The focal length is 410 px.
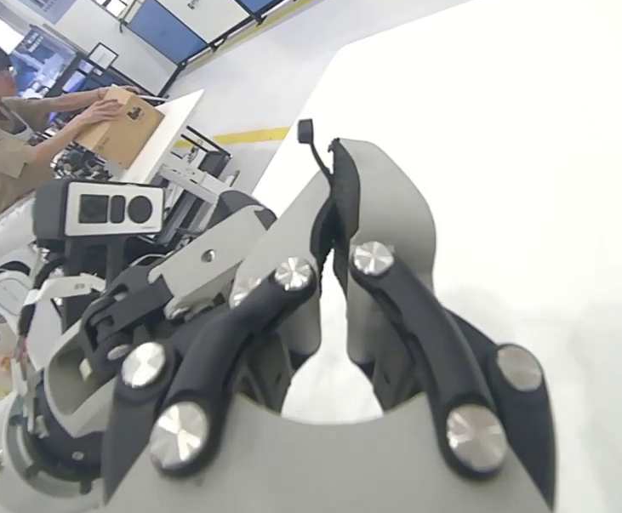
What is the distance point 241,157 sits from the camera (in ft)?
7.509

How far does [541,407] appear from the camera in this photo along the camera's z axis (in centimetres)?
6.9

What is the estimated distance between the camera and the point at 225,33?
3814 mm

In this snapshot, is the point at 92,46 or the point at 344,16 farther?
the point at 92,46

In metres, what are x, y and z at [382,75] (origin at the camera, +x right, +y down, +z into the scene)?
(0.105, -0.259, 0.500)

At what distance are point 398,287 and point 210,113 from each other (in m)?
3.421

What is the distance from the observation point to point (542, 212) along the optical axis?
27.0 centimetres

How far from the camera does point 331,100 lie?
572 mm

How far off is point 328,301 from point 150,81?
5176 millimetres

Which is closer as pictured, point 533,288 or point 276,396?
point 276,396

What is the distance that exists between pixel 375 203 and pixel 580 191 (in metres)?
0.240

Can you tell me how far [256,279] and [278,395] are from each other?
27 millimetres

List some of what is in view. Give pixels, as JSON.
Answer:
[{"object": "thin black zip tie", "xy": [307, 131]}]

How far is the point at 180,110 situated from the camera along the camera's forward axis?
1.488m

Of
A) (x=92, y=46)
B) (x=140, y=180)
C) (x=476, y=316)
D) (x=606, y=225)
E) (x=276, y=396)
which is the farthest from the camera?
(x=92, y=46)

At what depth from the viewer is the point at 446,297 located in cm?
30.5

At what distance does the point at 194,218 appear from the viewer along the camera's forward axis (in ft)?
7.708

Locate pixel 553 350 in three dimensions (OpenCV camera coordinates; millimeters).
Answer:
(149, 55, 239)
